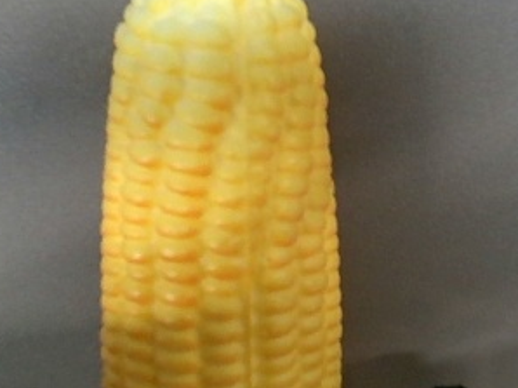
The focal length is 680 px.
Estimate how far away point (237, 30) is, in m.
0.12
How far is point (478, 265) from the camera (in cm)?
15.4
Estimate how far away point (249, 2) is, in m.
0.12
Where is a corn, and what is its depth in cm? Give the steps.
Position in the image: (219, 256)
Opposite edges: (103, 192), (334, 192)
Apparent size = 334 - 103 = 231 px
Physical size ~ 4.5 cm
Depth = focal length * physical size / apparent size = 680 * 4.5 / 231 = 13.2 cm
